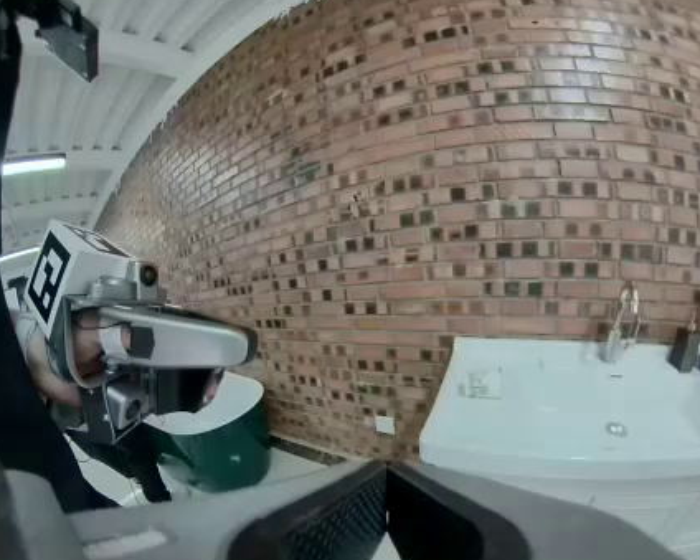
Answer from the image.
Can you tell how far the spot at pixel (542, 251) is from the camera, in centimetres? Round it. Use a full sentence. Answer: From the lens, the spot at pixel (542, 251) is about 64cm away.
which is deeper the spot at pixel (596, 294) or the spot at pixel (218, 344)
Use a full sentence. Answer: Seen from the camera, of the spot at pixel (596, 294) and the spot at pixel (218, 344) the further one is the spot at pixel (596, 294).
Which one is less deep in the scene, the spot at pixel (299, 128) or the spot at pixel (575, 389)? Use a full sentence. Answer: The nearer to the camera, of the spot at pixel (299, 128) and the spot at pixel (575, 389), is the spot at pixel (575, 389).
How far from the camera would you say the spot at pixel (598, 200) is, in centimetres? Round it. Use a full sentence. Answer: The estimated depth of the spot at pixel (598, 200) from the camera is 53cm.
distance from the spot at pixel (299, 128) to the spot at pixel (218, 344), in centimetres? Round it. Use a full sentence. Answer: Going straight from the spot at pixel (299, 128) to the spot at pixel (218, 344) covers 110cm.
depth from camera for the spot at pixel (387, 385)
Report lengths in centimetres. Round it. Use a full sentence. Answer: The range from the camera to the spot at pixel (387, 385) is 97cm.
